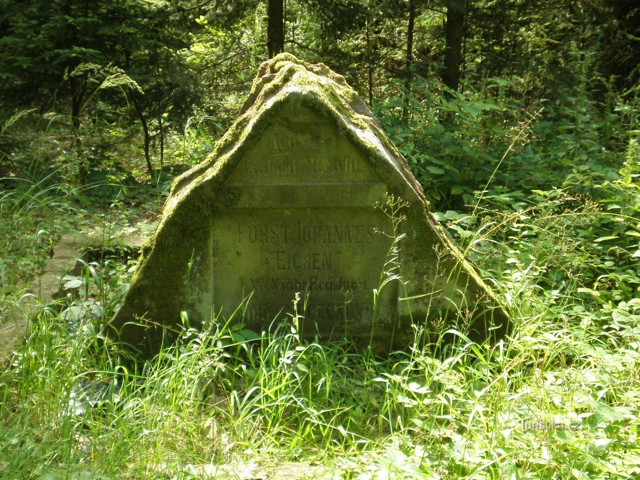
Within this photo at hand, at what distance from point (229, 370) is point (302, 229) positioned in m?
0.79

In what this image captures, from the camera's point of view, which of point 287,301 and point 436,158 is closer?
point 287,301

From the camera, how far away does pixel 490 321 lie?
10.3ft

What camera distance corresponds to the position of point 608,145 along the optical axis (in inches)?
223

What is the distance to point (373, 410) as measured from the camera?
2705 mm

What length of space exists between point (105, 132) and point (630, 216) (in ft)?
20.4

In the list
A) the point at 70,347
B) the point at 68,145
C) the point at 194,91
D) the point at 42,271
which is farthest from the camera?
the point at 68,145

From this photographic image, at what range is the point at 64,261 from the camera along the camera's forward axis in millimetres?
3875

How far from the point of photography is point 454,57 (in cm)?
661

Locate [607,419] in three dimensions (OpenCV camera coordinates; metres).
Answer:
(1.07, 0.67, 2.27)

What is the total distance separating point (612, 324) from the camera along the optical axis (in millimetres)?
3068

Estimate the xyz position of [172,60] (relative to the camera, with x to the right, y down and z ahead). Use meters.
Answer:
(-1.48, -1.80, 6.13)

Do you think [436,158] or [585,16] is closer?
[436,158]

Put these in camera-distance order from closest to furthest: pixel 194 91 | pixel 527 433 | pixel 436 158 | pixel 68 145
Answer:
1. pixel 527 433
2. pixel 436 158
3. pixel 194 91
4. pixel 68 145

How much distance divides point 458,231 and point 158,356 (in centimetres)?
211

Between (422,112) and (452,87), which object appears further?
(452,87)

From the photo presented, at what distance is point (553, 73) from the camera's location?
6.44 metres

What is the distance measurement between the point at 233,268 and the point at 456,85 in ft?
14.8

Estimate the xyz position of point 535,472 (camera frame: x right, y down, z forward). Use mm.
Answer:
(761, 820, 2152)

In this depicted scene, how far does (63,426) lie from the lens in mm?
2268

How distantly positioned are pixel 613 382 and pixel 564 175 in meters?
2.66

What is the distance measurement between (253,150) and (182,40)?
146 inches

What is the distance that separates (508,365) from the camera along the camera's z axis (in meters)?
2.61
